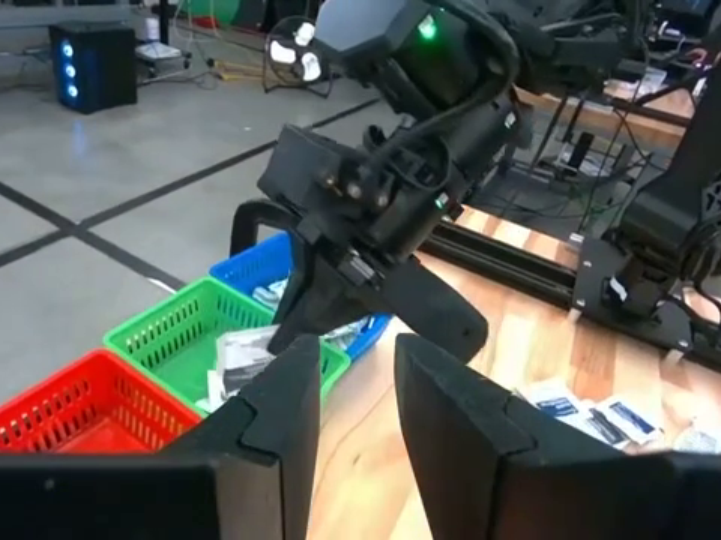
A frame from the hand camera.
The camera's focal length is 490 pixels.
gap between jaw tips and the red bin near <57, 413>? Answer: 29 cm
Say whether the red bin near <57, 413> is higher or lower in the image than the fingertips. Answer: lower
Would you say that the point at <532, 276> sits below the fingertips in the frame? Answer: no
